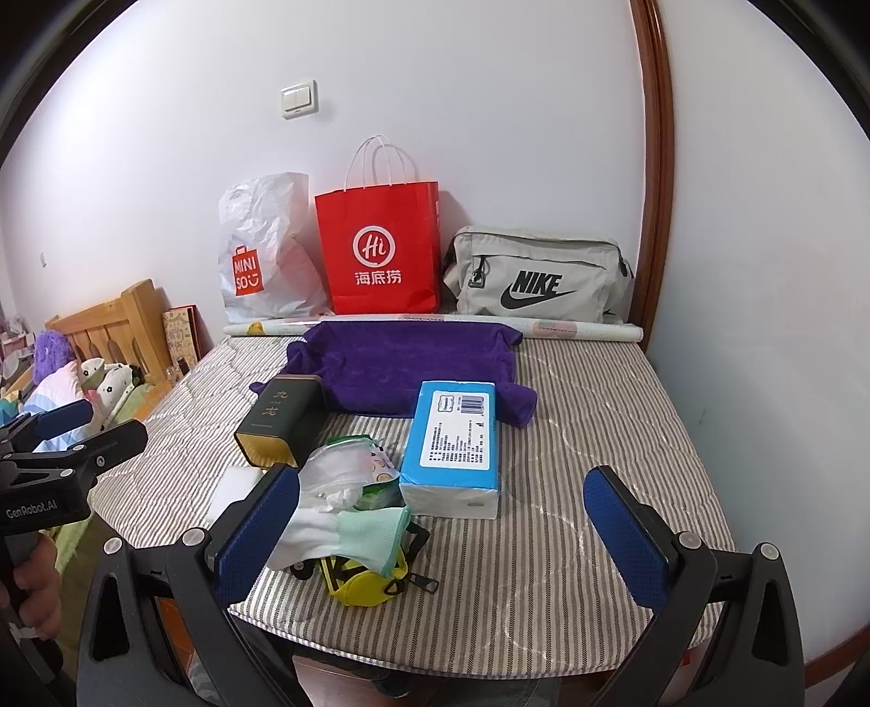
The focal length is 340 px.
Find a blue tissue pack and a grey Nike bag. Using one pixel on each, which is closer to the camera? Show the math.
Blue tissue pack: at (448, 477), depth ≈ 28.8 cm
Grey Nike bag: at (499, 271), depth ≈ 60.1 cm
Depths: 28.8 < 60.1
Answer: blue tissue pack
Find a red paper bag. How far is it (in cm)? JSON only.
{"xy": [379, 234], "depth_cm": 59.9}
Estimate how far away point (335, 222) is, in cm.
59.0
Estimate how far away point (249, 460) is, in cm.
36.1
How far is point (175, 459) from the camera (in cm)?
36.5
